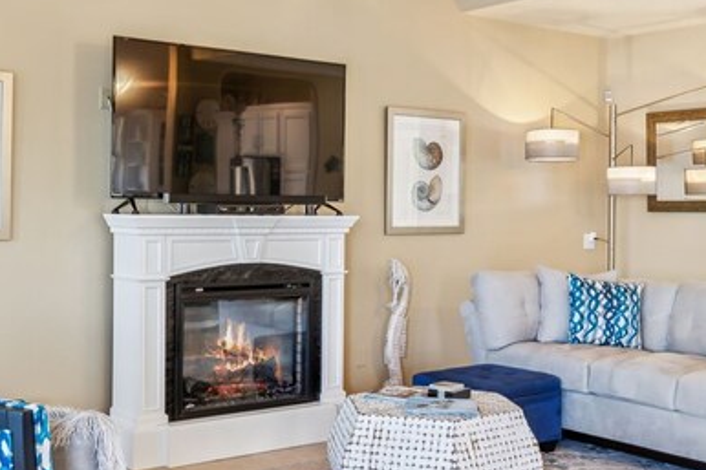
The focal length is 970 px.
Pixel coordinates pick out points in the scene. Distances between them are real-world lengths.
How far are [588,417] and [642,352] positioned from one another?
0.50 m

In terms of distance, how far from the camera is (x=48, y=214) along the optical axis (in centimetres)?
478

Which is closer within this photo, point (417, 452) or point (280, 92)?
point (417, 452)

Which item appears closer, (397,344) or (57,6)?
(57,6)

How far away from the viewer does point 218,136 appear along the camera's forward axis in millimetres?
5050

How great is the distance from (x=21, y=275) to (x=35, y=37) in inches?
44.1

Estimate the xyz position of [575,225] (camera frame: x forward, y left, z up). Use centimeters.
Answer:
(706, -163, 7)

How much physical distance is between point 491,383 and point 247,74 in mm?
2034

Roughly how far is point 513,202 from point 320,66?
6.26 feet

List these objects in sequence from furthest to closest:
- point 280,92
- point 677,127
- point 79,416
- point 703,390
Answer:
point 677,127, point 280,92, point 703,390, point 79,416

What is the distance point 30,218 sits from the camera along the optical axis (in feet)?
15.5

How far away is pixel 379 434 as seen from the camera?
11.9 ft

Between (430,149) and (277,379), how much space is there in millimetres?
1827

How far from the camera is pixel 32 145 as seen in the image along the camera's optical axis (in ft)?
15.5

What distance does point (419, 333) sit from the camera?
6176mm

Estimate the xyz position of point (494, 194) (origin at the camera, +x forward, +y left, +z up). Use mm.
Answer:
(6583, -965, 274)

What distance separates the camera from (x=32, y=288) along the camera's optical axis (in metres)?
4.75

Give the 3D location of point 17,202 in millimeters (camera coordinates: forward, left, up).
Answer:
(4704, 1561, 154)

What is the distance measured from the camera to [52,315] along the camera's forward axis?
481cm

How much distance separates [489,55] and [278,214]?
211cm

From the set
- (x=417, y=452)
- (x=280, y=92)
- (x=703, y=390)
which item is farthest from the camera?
(x=280, y=92)

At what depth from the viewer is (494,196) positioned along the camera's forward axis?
6583 millimetres

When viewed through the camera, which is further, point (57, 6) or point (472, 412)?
point (57, 6)
